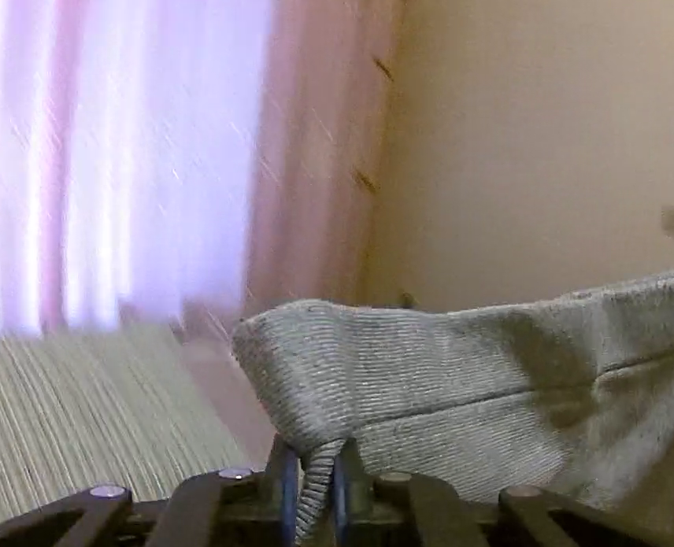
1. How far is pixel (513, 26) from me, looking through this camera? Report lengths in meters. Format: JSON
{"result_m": 2.11}
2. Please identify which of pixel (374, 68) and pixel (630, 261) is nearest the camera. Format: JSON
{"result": "pixel (630, 261)"}
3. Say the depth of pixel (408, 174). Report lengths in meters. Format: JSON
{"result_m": 2.48}
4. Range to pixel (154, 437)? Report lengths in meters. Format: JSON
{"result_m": 0.65}
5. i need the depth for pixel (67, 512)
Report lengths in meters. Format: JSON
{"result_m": 0.08}
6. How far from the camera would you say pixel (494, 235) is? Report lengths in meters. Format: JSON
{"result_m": 2.28}
